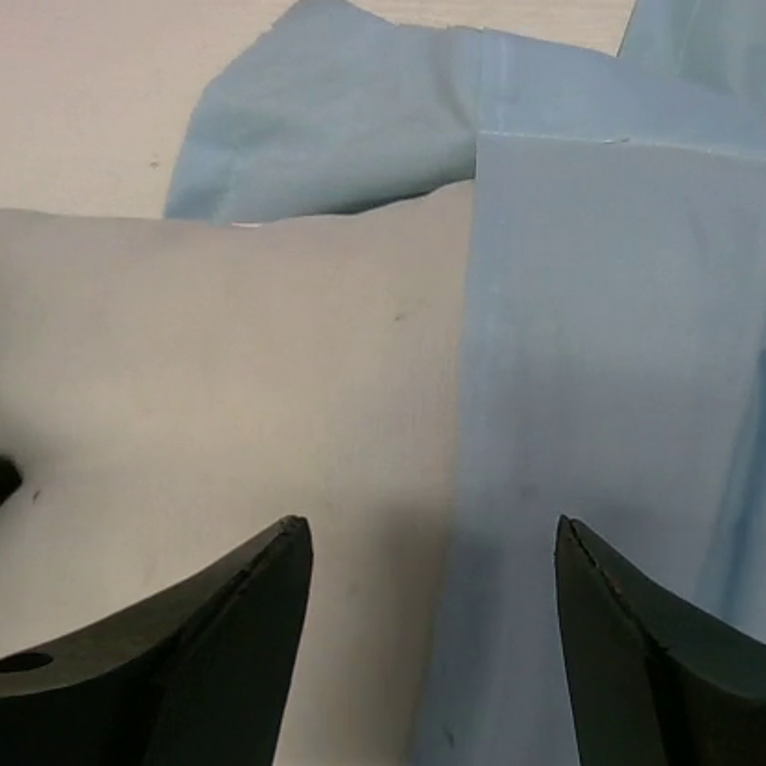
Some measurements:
**left or right of the jaws: the blue cloth at column 689, row 272**
Right

**Is the pillow at column 74, row 322 still farther away than 5.8 cm along the line the tool tip is pointing? (yes/no)**
Yes

**gripper pushed 20 cm where it points... still short of the blue cloth at column 689, row 272? (yes/no)**
No

**Determine whether the pillow at column 74, row 322 is positioned to the right of the gripper in the frame. (yes/no)**
No

